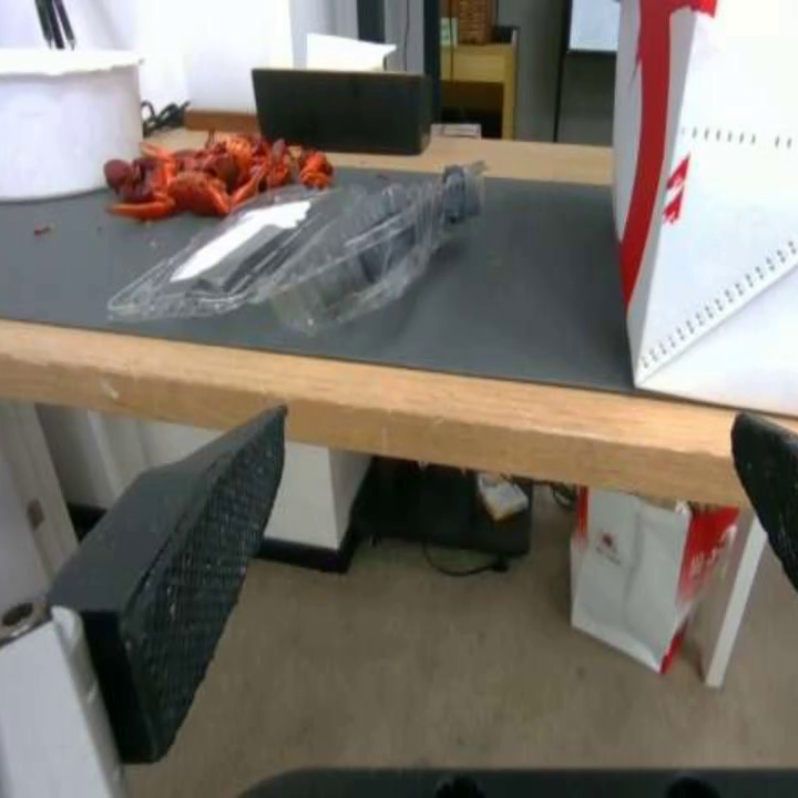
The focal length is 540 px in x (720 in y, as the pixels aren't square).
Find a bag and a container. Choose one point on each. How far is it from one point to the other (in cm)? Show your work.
Bag: pixel (643, 558), depth ~ 105.4 cm
Container: pixel (29, 123), depth ~ 48.6 cm
Difference in the image plane ~ 85.5 cm
Depth difference = 105.4 - 48.6 = 56.8 cm
Straight-line distance = sqrt(difference in the image plane**2 + depth difference**2) = sqrt(85.5**2 + 56.8**2) = 102.6 cm
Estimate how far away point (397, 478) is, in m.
1.429
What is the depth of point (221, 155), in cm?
55.9
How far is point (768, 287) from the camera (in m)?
0.254
